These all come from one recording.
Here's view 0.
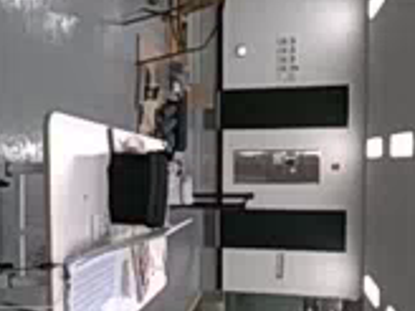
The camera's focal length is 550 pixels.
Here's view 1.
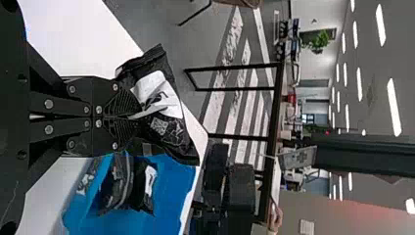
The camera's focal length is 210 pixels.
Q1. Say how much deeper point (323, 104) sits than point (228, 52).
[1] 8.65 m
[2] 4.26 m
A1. 2

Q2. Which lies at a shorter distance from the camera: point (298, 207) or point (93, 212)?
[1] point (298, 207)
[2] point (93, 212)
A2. 2

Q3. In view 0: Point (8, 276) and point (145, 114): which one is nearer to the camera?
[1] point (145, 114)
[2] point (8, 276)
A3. 2

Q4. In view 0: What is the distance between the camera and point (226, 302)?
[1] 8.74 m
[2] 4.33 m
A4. 1

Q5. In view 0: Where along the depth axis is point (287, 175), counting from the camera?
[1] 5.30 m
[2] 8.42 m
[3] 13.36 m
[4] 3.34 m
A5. 2

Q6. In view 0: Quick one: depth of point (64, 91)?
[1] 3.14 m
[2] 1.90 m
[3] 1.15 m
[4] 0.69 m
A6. 1

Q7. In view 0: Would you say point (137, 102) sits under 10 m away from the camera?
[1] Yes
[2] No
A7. 1

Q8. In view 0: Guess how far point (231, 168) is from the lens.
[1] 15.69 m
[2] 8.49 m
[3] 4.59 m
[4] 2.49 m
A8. 2

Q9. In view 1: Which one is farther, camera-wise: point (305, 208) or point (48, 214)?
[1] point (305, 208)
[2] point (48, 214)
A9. 1

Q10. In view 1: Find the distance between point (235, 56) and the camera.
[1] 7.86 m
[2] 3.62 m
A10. 2

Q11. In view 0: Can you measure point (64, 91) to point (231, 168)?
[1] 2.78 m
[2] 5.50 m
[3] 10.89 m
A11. 2

